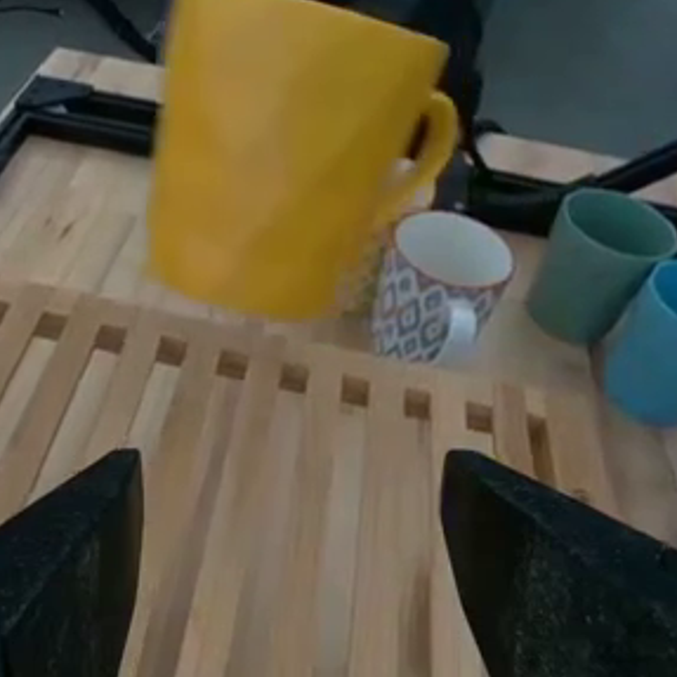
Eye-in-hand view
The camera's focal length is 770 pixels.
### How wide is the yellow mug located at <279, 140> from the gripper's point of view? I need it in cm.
9.0 cm

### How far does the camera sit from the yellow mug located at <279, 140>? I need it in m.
0.221 m

